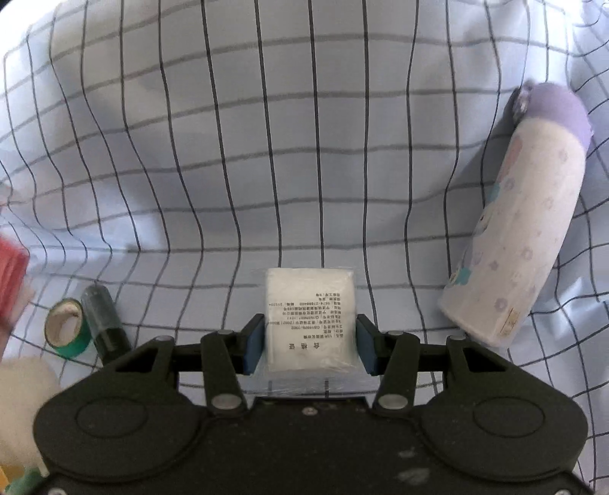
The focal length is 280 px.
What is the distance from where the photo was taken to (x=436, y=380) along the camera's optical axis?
14.0cm

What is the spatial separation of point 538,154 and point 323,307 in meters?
0.150

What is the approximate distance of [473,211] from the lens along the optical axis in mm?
186

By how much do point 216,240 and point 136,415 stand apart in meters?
0.160

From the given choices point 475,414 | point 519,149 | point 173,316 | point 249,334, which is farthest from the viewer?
point 173,316

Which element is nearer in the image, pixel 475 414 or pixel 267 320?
pixel 475 414

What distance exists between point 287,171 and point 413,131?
7.9 centimetres

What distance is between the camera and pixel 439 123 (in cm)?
14.0

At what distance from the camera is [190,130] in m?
0.147

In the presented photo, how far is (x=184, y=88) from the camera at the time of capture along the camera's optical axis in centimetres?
13.1

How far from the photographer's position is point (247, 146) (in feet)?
0.513

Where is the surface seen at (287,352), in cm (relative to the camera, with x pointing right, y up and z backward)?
(-1.0, -4.2, -11.3)

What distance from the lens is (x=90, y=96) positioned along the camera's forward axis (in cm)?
11.9

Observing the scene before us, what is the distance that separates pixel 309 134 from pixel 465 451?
0.158 metres

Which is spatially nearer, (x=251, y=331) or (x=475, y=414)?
(x=475, y=414)

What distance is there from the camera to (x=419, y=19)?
4.16 inches

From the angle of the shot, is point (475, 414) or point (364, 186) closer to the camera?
point (475, 414)

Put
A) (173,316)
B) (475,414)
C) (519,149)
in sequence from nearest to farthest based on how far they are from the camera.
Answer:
(475,414)
(519,149)
(173,316)

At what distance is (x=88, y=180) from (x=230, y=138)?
0.118 metres

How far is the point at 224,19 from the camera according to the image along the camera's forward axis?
10.9cm

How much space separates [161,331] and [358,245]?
151mm

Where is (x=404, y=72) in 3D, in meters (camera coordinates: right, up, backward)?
(0.050, 0.096, -0.126)

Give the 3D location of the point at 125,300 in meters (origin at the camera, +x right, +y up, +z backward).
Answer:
(-0.147, -0.039, -0.187)
